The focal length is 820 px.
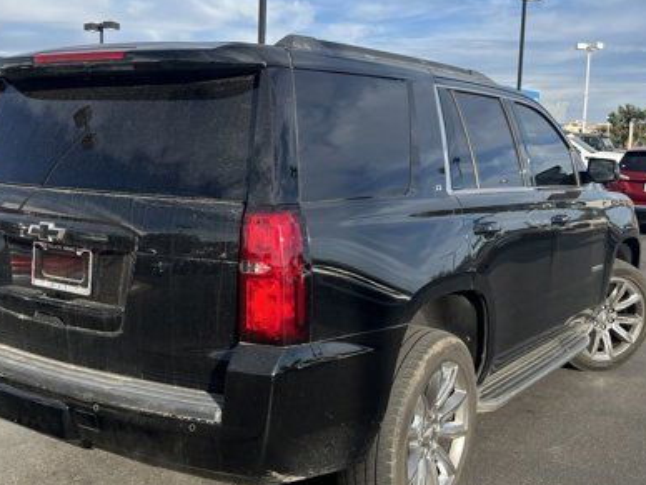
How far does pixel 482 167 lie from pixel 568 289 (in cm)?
126

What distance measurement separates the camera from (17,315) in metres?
3.24

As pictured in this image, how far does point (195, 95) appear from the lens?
2.96 meters

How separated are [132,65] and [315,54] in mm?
688

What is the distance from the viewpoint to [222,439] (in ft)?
8.89

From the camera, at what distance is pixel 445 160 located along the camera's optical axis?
367cm

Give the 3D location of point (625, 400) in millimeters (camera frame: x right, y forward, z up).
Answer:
(1914, 5276, -1002)

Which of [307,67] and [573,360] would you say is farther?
[573,360]

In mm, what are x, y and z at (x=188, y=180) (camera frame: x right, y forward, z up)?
(-473, 2877, 218)

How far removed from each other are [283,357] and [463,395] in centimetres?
123

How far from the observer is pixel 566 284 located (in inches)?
190

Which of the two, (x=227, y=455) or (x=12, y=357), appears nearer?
(x=227, y=455)

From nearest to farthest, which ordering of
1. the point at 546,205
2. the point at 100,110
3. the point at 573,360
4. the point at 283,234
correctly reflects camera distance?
the point at 283,234 → the point at 100,110 → the point at 546,205 → the point at 573,360

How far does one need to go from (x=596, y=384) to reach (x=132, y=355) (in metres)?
3.75

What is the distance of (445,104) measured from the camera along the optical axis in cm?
381

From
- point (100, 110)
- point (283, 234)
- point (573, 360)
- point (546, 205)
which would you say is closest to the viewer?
point (283, 234)

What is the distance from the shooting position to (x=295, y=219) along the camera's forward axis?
2.73m

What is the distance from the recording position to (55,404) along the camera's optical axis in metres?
2.96

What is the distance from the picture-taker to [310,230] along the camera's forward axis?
2.77 meters

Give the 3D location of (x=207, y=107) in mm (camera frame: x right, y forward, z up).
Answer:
(-416, 2930, 484)

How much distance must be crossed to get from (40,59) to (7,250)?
31.3 inches

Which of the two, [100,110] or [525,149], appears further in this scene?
[525,149]

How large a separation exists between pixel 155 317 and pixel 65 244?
1.58 ft
